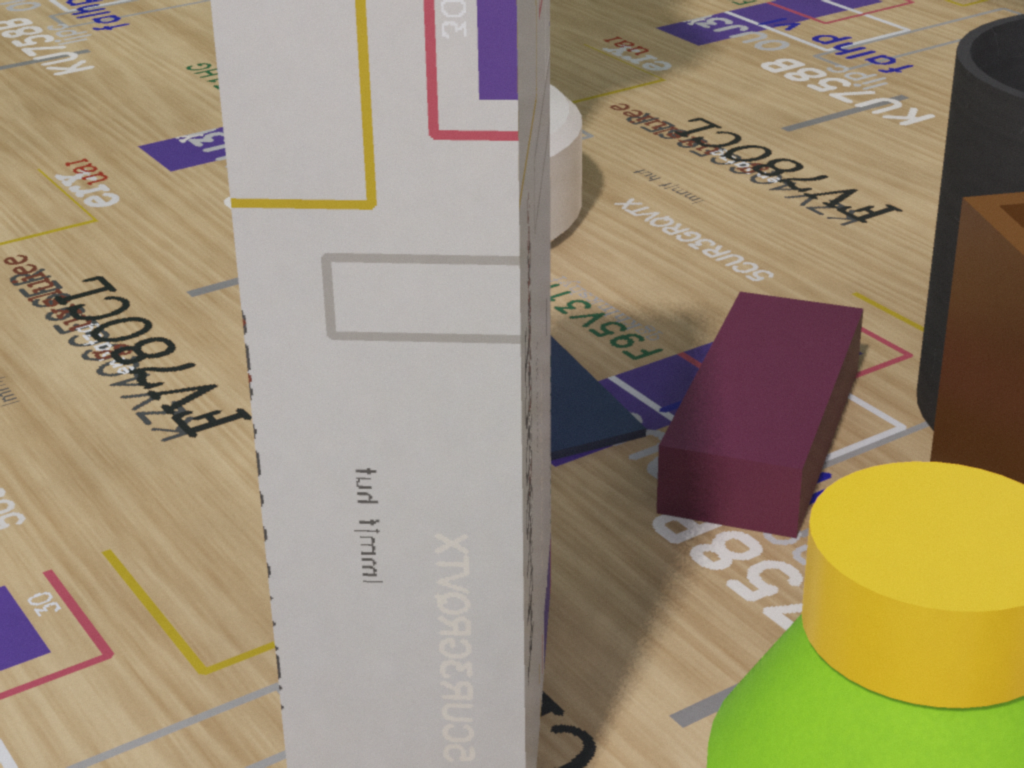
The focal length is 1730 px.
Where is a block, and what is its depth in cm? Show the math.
Pixel: (760, 415)
Opposite edges: (690, 385), (832, 437)
Apparent span = sqrt((832 - 690)**2 + (437 - 385)**2) = 151 px
Physical span ~ 3.6 cm
Distance = focal length * physical span / apparent span = 1730 * 3.6 / 151 = 41.2 cm
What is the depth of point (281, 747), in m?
0.332
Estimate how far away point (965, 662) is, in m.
0.186
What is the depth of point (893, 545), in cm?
19.4
